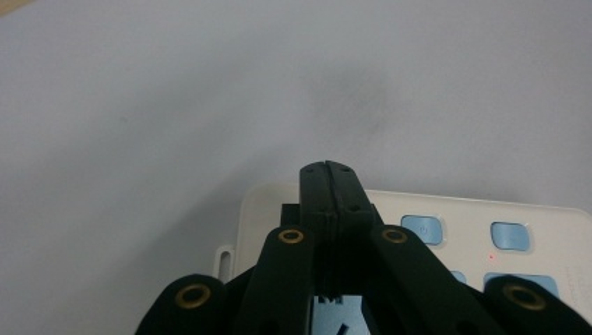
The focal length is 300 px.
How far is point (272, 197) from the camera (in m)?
0.121
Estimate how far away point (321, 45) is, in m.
0.185
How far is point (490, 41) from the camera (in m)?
0.209
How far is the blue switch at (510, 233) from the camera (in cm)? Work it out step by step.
Physical span ≈ 1.1 cm
Opposite edges: (509, 248), (511, 223)
Apparent span = √((511 − 509)² + (248 − 223)²) = 25 px
Depth = focal length × physical span / apparent span = 300 × 1.1 / 25 = 13.2 cm
